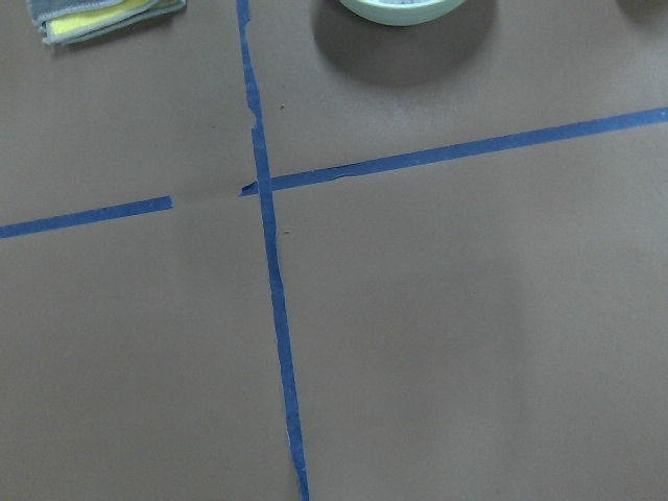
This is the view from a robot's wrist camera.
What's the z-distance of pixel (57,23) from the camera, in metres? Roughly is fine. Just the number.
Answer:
0.38
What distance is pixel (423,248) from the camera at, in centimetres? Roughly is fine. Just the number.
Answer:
34
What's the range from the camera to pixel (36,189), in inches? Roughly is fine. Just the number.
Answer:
15
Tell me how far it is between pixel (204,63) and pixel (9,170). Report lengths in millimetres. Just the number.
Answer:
177
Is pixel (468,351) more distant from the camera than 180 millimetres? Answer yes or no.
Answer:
yes
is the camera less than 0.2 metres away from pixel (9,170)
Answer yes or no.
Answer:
no
